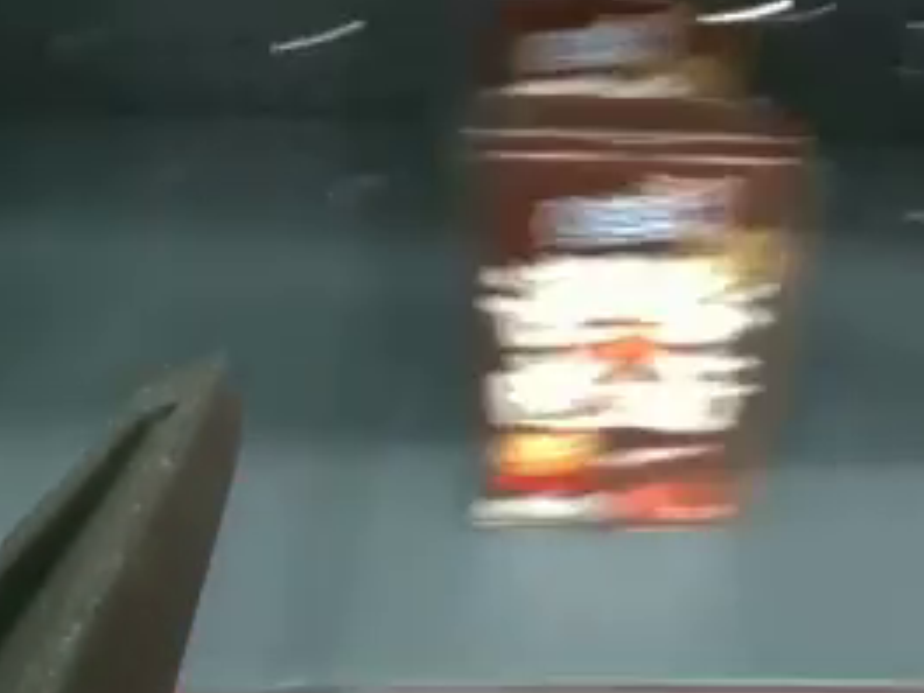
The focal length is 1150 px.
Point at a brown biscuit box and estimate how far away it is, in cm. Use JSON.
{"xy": [638, 190], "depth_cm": 29.9}
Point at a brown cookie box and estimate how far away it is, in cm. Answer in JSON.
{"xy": [561, 148], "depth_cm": 29.7}
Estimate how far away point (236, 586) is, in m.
0.363
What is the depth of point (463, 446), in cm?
41.3
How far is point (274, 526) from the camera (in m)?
0.382
